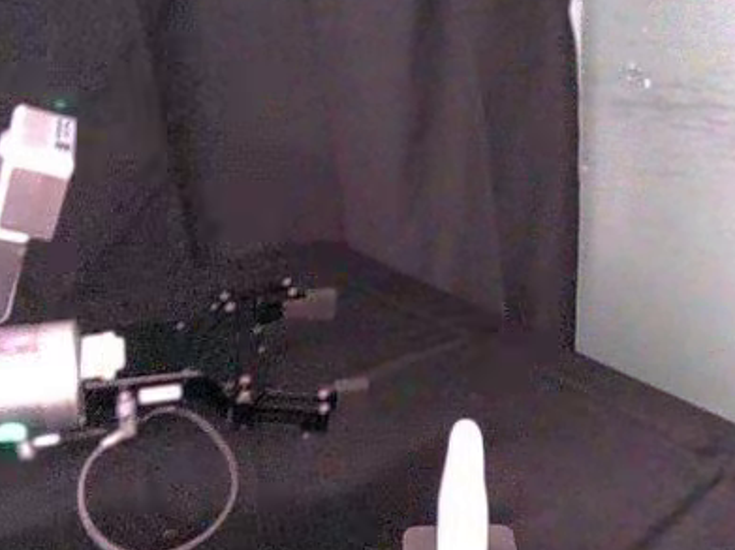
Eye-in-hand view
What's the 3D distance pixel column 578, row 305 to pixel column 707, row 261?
22.6 cm

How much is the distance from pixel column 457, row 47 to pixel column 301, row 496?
60.9 cm

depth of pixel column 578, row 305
104.2 cm

